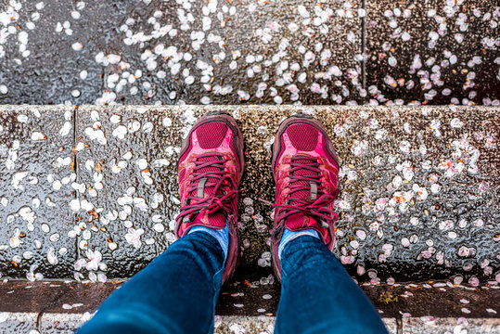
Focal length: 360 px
Prompt: depth from camera for the shoe tongue at (x=301, y=194)
Report lengths in centimeters.
Response: 56.3cm

Prompt: Find the depth of the pink sneaker at (x=212, y=180). Report lengths in centimeters.
Response: 57.1cm

Prompt: Please determine how far apart the shoe tongue at (x=301, y=194) and point (x=399, y=15) are. Report lengths in centimeters.
Response: 36.6cm

Prompt: Range to point (x=211, y=118)? Report lengths in centimeters.
Response: 58.3cm

Prompt: What depth does the camera see point (x=399, y=15) at? Report lengths in centimeters.
Response: 63.8cm

Prompt: Estimate the true distance between point (x=211, y=118) and the pink sneaker at (x=212, y=180). Report lengths in centimeters.
Response: 10.0cm

Prompt: Depth estimate for point (x=61, y=230), please. Report lengths in centimeters.
Response: 60.7cm

